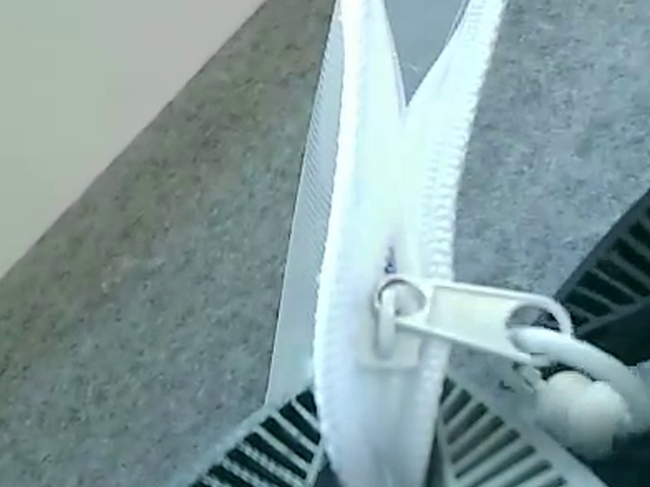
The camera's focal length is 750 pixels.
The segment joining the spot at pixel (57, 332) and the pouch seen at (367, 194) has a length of 38.6 centimeters.
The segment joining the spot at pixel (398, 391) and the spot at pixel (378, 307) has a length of 1.4 centimeters.
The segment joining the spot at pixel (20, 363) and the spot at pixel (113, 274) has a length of 7.3 centimeters.
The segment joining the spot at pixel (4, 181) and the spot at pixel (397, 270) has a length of 44.7 centimeters.
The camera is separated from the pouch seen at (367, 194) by 11.6 centimeters.
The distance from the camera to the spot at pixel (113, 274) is 46.7 centimeters.
